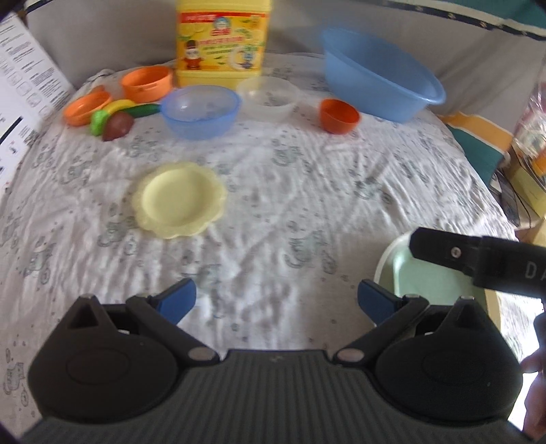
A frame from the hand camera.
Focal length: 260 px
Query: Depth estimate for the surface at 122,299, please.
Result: ~18.1 centimeters
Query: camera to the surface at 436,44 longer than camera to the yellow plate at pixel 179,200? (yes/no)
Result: yes
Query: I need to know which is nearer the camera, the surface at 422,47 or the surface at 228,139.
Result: the surface at 228,139
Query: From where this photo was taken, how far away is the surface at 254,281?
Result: ~21.1 centimeters
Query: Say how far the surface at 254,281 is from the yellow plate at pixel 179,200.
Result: ~11.4 centimeters
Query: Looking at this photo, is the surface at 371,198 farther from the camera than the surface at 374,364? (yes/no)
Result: yes
